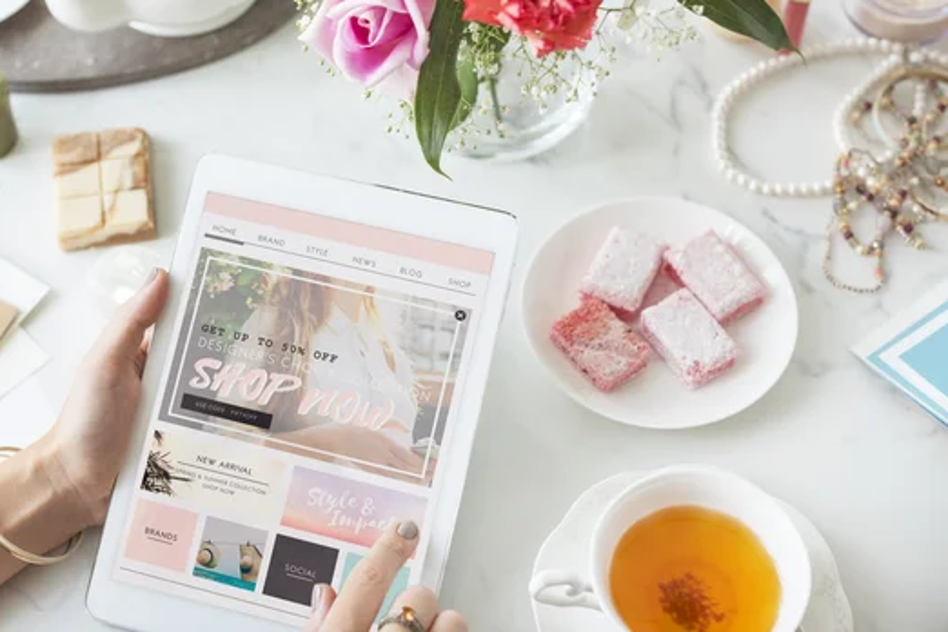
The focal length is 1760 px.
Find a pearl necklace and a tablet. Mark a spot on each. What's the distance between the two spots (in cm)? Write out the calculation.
Pearl necklace: pixel (839, 117), depth ≈ 87.0 cm
Tablet: pixel (302, 396), depth ≈ 77.4 cm
Difference across the image ≈ 29.2 cm
Depth difference = 87.0 - 77.4 = 9.6 cm
Total distance = √(difference across the image² + depth difference²) = √(29.2² + 9.6²) = 30.7 cm
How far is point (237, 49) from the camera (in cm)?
91.4
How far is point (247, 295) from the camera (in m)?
0.78
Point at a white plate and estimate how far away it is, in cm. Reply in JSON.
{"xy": [658, 380], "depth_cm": 81.0}
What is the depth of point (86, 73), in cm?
90.9
